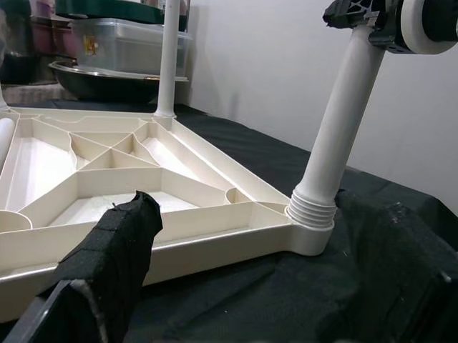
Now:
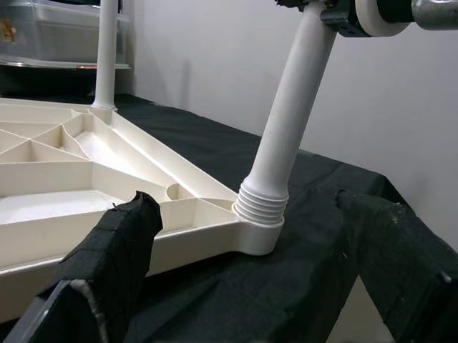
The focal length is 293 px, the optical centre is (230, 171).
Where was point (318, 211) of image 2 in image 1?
hidden
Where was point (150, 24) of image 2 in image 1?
[211, 42]
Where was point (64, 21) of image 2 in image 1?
[137, 37]
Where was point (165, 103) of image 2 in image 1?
[218, 114]
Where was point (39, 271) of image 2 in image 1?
hidden
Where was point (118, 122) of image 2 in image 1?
[177, 128]
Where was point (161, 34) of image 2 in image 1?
[220, 51]
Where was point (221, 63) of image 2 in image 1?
[274, 79]
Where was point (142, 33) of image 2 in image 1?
[202, 50]
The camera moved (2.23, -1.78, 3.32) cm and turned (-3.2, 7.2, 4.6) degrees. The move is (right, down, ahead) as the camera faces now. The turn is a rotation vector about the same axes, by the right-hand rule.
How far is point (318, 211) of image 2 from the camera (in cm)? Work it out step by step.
Match in image 1: hidden, so can't triangulate
Estimated depth ≈ 38.9 cm
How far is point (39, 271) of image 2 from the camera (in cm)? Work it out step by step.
Match in image 1: hidden, so can't triangulate
Estimated depth ≈ 15.3 cm
